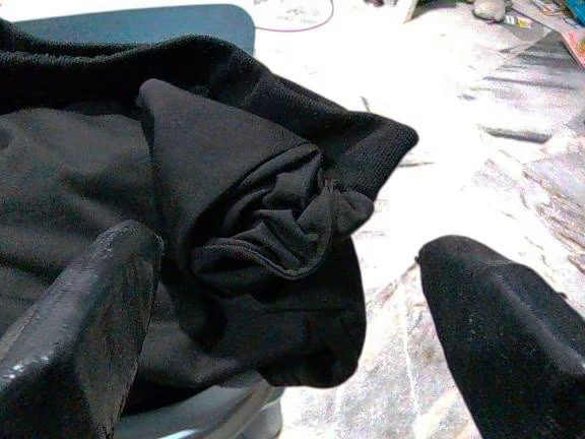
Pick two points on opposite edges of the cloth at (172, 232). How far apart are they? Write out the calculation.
Real size ≈ 18.6 cm
Opposite edges: (169, 385), (176, 40)
Size in the image = sqrt((176 - 169)^2 + (385 - 40)^2) = 345 px
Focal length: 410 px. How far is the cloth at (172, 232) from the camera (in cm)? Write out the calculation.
Distance = focal length * real size / size in the image = 410 * 18.6 / 345 = 22.1 cm
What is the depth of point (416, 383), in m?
0.840
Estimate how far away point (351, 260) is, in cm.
22.3
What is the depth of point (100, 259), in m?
0.076
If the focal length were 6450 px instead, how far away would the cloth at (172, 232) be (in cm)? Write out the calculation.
Distance = focal length * real size / size in the image = 6450 * 18.6 / 345 = 347.7 cm
